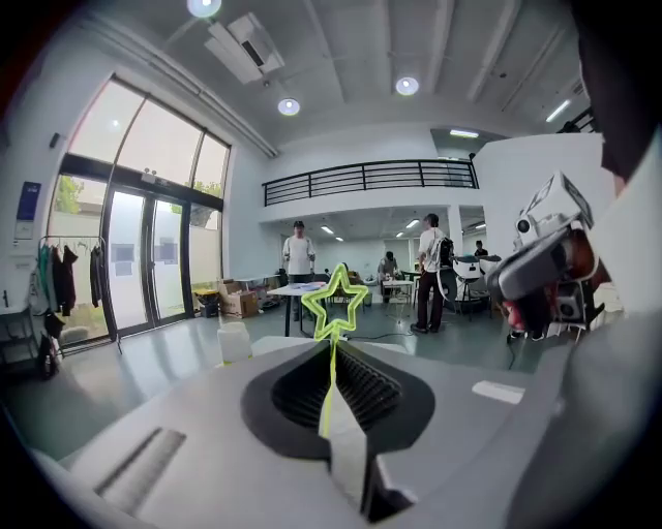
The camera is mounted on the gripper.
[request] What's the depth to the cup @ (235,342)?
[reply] Approx. 0.7 ft
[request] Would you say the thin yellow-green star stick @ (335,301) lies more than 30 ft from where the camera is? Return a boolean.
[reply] False
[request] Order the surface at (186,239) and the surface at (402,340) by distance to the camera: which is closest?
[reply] The surface at (402,340)
